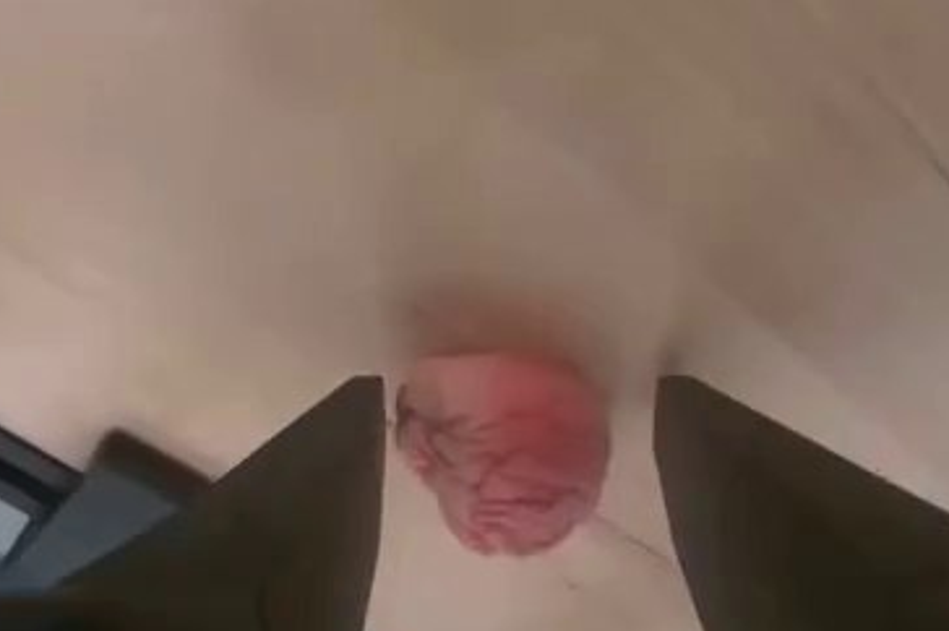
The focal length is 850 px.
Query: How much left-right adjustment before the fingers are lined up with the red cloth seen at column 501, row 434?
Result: Left: 5 mm.
